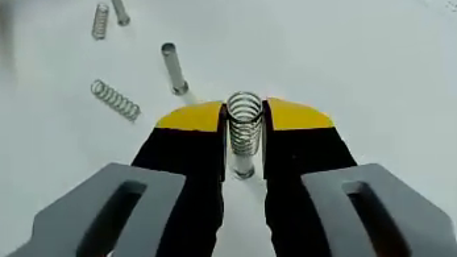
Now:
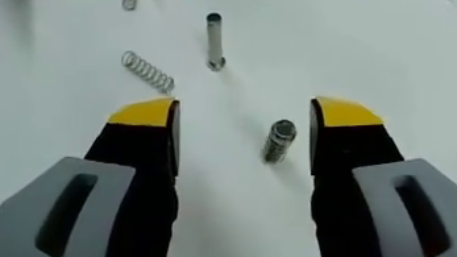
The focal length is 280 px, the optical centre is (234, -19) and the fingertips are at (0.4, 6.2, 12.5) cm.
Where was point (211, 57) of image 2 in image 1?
[174, 83]
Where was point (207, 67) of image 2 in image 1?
[172, 93]
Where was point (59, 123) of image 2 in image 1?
[41, 148]
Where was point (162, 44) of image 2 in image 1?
[129, 71]
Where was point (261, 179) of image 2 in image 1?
[234, 191]
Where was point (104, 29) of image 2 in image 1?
[77, 59]
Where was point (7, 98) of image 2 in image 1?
out of view
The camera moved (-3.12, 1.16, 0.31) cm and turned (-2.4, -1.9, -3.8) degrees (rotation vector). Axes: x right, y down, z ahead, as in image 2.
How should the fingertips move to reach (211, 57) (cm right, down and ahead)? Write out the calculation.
Same point in image 1: (174, 83)
Lens distortion: too large to triangulate
Depth ≈ 23.4 cm
Right of the camera ≈ -2.0 cm
Down from the camera ≈ 6.5 cm
Offset = (right, down, depth) − fingertips = (-2.0, 6.5, 23.4) − (0.4, 6.2, 12.5) = (-2.4, 0.3, 10.9) cm
Between the fingers? no
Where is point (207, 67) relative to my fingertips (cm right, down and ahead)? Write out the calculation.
Same point in image 1: (172, 93)
Lens distortion: too large to triangulate
Depth ≈ 24.0 cm
Right of the camera ≈ -2.4 cm
Down from the camera ≈ 7.7 cm
Offset = (right, down, depth) − fingertips = (-2.4, 7.7, 24.0) − (0.4, 6.2, 12.5) = (-2.8, 1.5, 11.5) cm
Between the fingers? no
